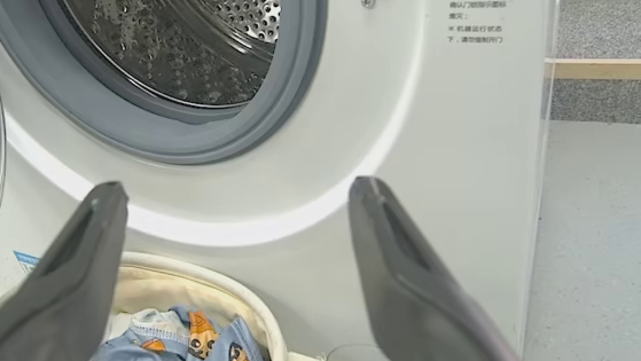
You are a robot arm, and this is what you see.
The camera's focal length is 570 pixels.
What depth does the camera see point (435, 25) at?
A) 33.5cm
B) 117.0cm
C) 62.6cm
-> A)
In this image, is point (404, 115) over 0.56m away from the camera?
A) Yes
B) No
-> B)
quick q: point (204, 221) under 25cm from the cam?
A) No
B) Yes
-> A)
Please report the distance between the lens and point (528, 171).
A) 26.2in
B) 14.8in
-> B)
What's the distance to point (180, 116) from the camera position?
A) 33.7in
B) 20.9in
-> B)
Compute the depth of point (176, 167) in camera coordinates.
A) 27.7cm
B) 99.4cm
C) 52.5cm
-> C)
